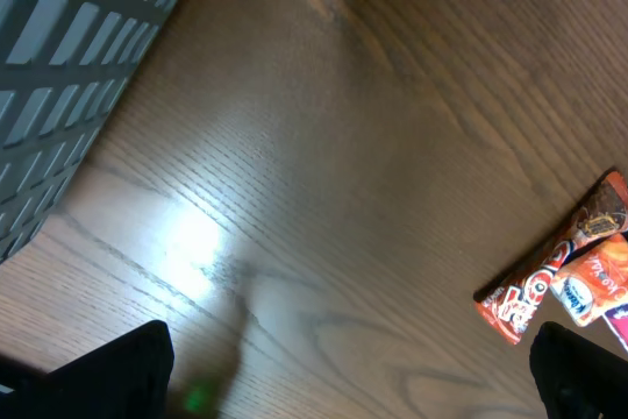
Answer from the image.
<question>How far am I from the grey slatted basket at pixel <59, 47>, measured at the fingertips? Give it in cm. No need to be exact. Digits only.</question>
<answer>14</answer>
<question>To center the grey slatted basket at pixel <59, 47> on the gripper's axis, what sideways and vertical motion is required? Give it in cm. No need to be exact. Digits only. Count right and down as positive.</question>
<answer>[-10, -7]</answer>
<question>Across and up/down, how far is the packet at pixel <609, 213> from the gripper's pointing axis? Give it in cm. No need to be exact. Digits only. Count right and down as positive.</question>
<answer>[+22, +7]</answer>
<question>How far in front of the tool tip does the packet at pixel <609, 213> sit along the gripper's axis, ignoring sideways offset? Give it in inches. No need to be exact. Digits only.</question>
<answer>9</answer>
